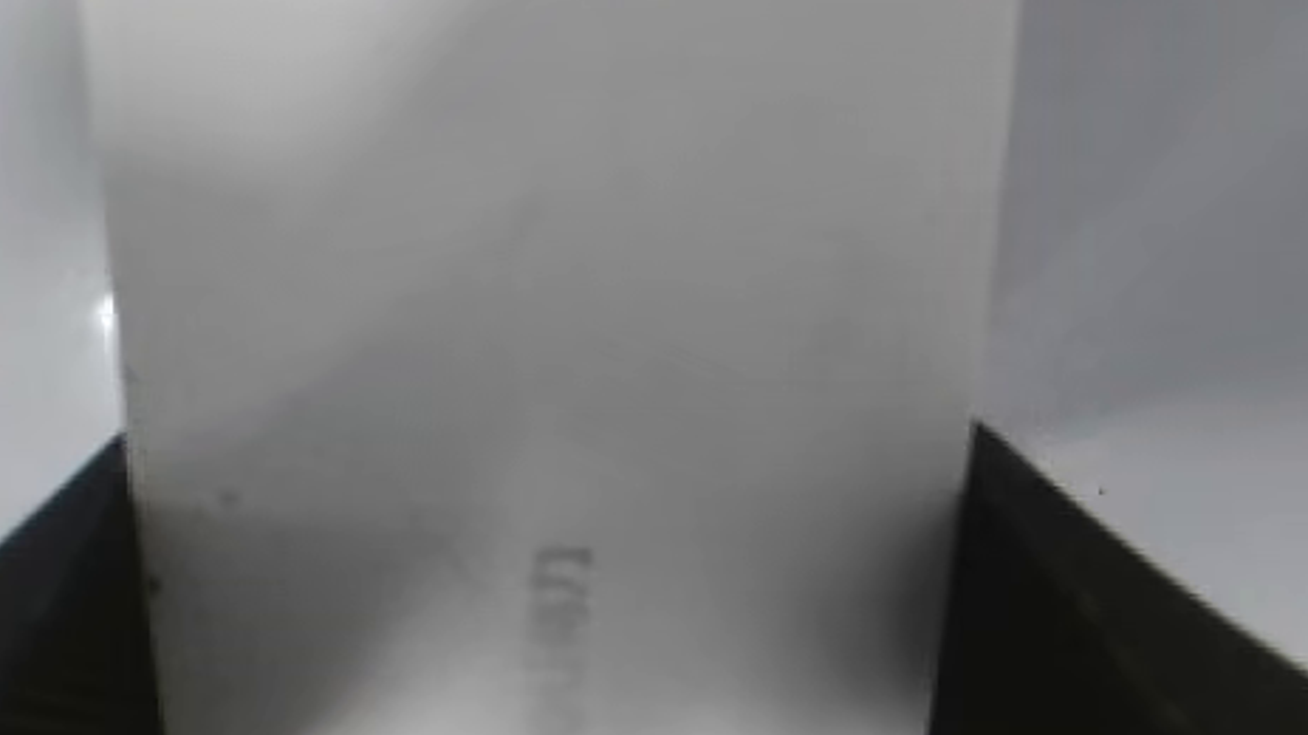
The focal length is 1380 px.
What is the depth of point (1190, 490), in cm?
14.9
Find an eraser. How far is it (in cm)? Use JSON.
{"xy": [557, 301], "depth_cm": 9.6}
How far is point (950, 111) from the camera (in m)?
0.092
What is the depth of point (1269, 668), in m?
0.081
